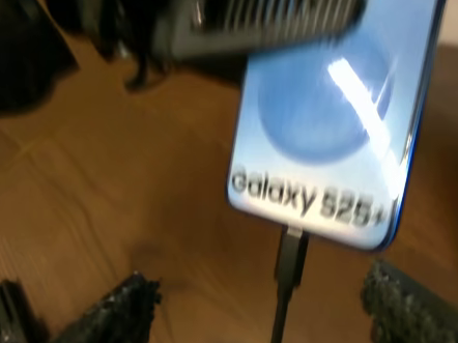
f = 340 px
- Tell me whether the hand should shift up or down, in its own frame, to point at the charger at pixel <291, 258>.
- Move down.
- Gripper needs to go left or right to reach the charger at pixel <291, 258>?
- The charger at pixel <291, 258>? right.
